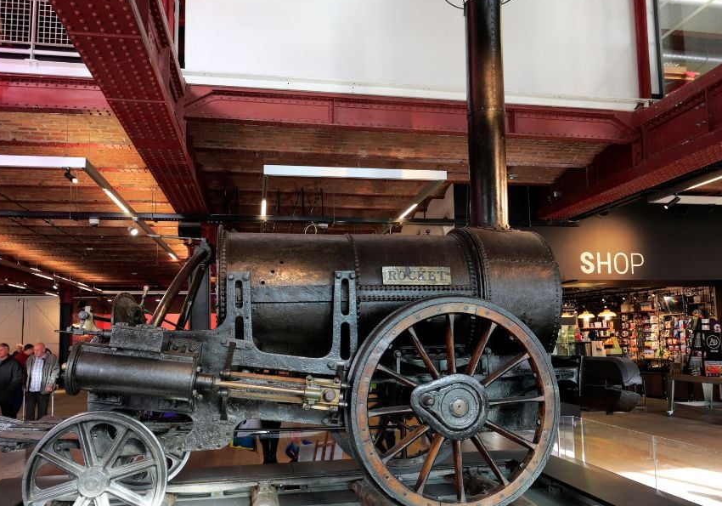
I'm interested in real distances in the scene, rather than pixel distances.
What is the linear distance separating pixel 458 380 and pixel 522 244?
1.04 meters

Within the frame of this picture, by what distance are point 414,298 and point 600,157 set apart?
638 cm

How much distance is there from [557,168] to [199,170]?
5.58m

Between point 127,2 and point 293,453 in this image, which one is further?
point 293,453

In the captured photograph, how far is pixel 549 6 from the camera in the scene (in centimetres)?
823

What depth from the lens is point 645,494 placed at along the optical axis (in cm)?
386

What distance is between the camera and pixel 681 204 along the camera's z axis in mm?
10816

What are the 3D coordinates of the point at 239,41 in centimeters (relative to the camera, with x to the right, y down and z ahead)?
(-149, -259, 738)

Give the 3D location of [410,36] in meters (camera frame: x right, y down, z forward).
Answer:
(0.64, -2.79, 7.79)

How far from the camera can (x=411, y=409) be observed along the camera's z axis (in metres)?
3.38

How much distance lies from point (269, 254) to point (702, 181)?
6949 millimetres

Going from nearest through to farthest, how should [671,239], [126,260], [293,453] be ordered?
[293,453]
[671,239]
[126,260]

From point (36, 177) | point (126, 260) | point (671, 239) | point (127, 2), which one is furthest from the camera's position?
point (126, 260)

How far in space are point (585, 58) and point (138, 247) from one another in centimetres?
1155

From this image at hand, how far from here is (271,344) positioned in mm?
3732

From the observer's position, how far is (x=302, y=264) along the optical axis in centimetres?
362

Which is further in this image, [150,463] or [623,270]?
[623,270]

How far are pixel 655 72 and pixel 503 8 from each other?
2.26 meters

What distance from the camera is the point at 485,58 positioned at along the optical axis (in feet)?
15.2

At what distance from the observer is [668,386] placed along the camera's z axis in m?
11.7

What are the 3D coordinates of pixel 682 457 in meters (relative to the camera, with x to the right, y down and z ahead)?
(2.28, 1.45, 4.26)

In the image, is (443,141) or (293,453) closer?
(293,453)

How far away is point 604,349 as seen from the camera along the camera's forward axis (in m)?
13.9
